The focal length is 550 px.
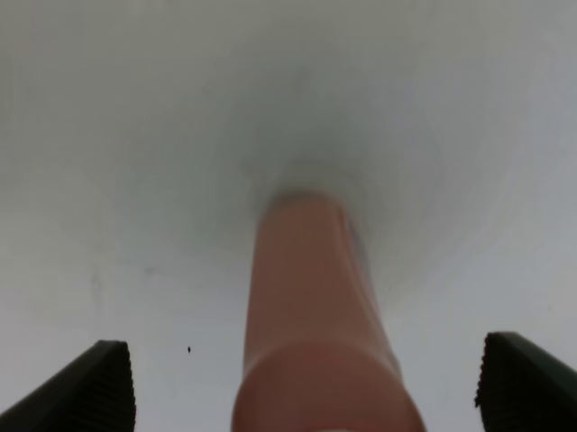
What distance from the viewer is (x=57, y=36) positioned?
148 mm

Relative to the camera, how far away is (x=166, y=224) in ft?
0.542

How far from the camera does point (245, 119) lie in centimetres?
15.5

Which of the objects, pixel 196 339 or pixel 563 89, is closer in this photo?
pixel 563 89

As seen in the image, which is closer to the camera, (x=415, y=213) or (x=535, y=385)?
(x=535, y=385)

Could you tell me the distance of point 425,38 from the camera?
148 millimetres

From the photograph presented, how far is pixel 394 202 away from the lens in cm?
16.3

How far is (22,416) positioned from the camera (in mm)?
82

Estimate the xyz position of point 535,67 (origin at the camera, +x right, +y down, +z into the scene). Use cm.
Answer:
(6.7, -4.0, 15.0)

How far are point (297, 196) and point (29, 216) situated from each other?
80 mm

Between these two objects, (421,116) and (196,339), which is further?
(196,339)

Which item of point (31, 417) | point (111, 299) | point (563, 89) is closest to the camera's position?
point (31, 417)

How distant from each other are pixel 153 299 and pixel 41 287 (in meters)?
0.034

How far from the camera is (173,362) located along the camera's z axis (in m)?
0.180

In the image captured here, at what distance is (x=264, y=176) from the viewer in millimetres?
161

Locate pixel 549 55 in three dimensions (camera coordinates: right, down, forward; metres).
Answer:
(0.070, -0.043, 0.148)

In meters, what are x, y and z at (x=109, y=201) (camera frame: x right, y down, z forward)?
(-0.053, -0.004, 0.163)

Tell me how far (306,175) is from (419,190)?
33 millimetres

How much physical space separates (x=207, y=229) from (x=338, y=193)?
0.041 meters

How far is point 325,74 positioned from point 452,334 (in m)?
0.092

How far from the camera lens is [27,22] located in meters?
0.147

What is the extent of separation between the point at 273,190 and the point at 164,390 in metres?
0.079

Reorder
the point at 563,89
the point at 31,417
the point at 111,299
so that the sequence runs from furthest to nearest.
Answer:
the point at 111,299
the point at 563,89
the point at 31,417
